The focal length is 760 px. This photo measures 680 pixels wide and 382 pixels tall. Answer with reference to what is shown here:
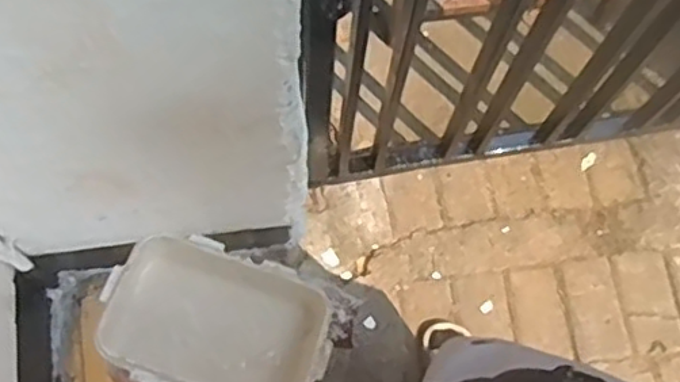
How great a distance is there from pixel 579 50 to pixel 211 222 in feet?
3.334

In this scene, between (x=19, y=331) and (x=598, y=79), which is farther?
(x=598, y=79)

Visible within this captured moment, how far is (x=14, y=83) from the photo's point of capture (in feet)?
2.053

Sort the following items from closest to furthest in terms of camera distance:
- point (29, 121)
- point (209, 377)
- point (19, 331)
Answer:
point (209, 377)
point (29, 121)
point (19, 331)

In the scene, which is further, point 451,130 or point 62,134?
point 451,130

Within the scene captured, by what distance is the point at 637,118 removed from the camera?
1545 mm

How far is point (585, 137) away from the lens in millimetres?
1520

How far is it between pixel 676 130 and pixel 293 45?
1199 mm

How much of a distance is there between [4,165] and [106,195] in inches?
5.52

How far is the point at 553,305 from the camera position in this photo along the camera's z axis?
1.478 meters

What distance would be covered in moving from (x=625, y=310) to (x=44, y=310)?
1056mm

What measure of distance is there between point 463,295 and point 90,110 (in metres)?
0.982

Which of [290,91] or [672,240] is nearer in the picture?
[290,91]

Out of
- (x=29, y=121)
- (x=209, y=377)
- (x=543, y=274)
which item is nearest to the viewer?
(x=209, y=377)

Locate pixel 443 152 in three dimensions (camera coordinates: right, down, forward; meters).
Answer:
(0.199, -0.075, 1.484)

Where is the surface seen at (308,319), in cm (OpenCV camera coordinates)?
(-2.2, 8.9, 53.2)

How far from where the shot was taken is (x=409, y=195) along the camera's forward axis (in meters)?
1.589

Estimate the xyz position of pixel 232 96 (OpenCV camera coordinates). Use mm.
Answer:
(-101, -88, 710)

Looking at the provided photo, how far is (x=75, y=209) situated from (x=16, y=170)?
156 millimetres

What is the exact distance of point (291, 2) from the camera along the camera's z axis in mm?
574

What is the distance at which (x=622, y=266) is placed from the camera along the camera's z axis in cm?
150.4

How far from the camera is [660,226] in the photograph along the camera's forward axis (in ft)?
5.026

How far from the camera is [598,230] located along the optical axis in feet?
4.992
